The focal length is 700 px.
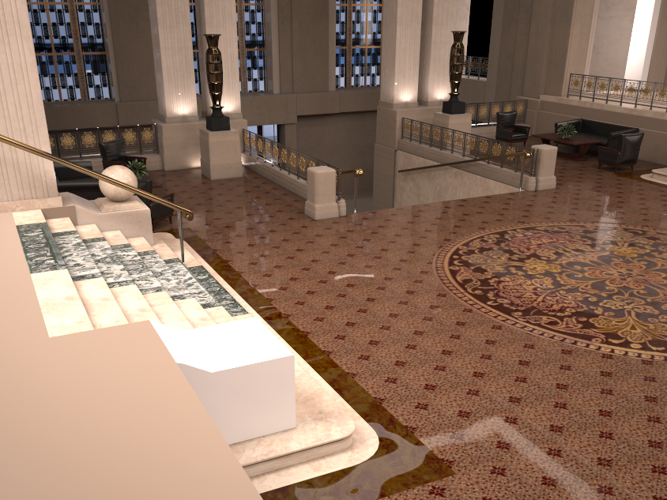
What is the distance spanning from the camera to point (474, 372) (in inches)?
267

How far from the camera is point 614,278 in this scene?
30.7 ft

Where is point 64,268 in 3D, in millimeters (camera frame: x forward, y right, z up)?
(6759, -2606, -179)

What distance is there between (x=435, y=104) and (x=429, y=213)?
712cm

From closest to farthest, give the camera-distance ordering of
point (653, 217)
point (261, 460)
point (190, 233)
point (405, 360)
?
point (261, 460) < point (405, 360) < point (190, 233) < point (653, 217)

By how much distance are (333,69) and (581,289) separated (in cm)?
1720

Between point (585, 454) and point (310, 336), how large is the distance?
3169 mm

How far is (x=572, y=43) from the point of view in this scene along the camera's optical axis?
19.2 m

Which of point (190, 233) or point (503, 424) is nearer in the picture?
point (503, 424)

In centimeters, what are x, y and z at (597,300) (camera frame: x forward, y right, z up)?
(860, 326, -63)

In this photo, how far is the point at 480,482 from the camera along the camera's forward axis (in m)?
5.11

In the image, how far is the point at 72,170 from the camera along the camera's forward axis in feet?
43.2

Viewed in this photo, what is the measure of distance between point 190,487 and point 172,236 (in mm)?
7332

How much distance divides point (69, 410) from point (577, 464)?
3.79 metres

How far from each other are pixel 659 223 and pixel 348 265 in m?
5.66

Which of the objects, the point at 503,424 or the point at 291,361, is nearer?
the point at 291,361

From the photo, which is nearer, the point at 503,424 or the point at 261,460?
the point at 261,460

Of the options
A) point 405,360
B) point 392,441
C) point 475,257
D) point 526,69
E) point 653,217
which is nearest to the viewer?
point 392,441

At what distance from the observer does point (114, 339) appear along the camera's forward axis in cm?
525

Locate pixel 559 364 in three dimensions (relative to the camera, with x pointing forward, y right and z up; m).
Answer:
(6.95, 2.28, -1.15)

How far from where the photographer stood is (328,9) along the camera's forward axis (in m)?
23.8

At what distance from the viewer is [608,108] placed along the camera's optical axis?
58.9 feet

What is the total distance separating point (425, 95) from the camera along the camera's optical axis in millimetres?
18652
